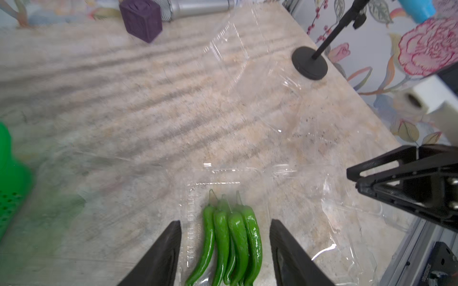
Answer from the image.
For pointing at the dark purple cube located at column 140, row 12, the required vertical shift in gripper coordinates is up.
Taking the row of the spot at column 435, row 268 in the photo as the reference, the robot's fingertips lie above it.
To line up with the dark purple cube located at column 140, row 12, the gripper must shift left.
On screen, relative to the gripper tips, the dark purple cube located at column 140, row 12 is higher.
